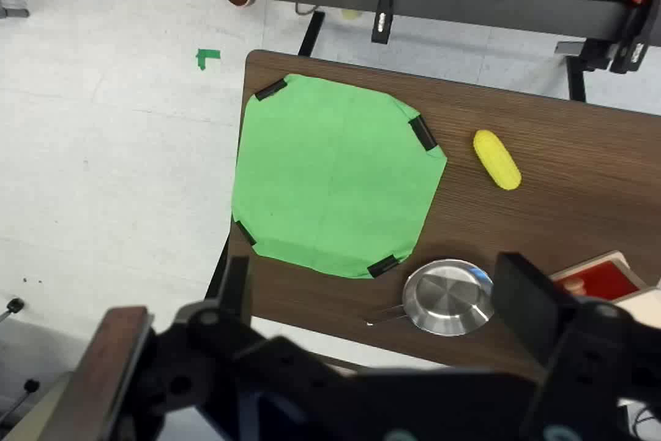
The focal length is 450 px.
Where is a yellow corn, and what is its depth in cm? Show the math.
Location: (496, 159)
Edge pixels: (477, 130), (515, 189)
Size in pixels = sqrt((515 - 477)**2 + (189 - 130)**2) = 70 px
True size ~ 9.2 cm
Distance = focal length * true size / size in pixels = 450 * 9.2 / 70 = 59.1 cm
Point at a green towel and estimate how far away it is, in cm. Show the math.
Location: (335, 178)
Edge pixels: (237, 156), (431, 201)
Size in pixels = sqrt((431 - 237)**2 + (201 - 156)**2) = 199 px
True size ~ 29.5 cm
Distance = focal length * true size / size in pixels = 450 * 29.5 / 199 = 66.7 cm
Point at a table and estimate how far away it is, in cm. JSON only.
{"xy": [598, 196], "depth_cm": 59.2}
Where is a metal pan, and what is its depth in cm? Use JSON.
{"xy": [448, 296], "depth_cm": 68.4}
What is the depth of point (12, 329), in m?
2.035
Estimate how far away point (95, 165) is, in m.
1.583
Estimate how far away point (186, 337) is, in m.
0.112
